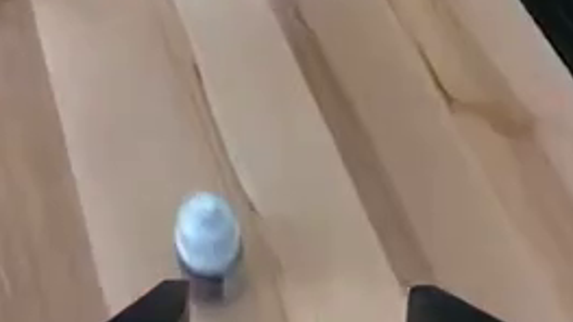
Which is closer to the camera if you compare the spot at (66, 286) and the spot at (521, 120)?
[1] the spot at (521, 120)
[2] the spot at (66, 286)
[2] the spot at (66, 286)

what depth is the spot at (397, 75) at
[1] 9.7 cm
[2] 26.1 cm
[3] 42.8 cm
[4] 16.0 cm
[2] 26.1 cm

Please give distance of the spot at (502, 129) from the spot at (66, 286).
[1] 15.6 cm
[2] 47.2 cm
[3] 27.1 cm
[1] 15.6 cm

Any idea how far the spot at (397, 75) is from the spot at (521, 120)?
[1] 4.6 cm
[2] 2.2 cm
[3] 1.1 cm
[1] 4.6 cm

From this vantage point, how far off is the spot at (502, 129)?
[1] 2.4 cm
[2] 5.3 cm
[3] 25.1 cm
[4] 11.6 cm
[3] 25.1 cm

Has the spot at (138, 168) got more than 30 cm of space between it and the camera?
[1] No
[2] Yes
[1] No

